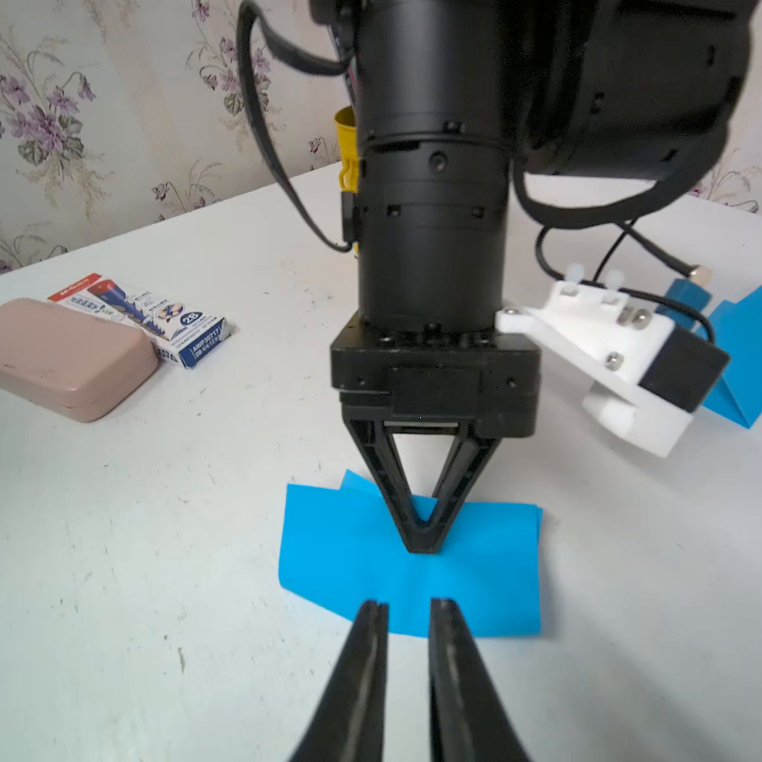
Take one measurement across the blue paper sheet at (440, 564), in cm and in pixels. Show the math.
True size ≈ 12.6 cm
Endpoints: (283, 536), (538, 582)
Size in pixels = √((538 − 283)² + (582 − 536)²) = 259 px
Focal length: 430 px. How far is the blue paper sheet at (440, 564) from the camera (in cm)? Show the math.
Depth = focal length × true size / size in pixels = 430 × 12.6 / 259 = 20.9 cm
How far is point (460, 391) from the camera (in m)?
0.136
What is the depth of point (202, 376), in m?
0.321
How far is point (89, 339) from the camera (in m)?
0.314
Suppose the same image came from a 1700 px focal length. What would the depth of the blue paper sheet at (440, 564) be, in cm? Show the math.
Depth = focal length × true size / size in pixels = 1700 × 12.6 / 259 = 82.7 cm
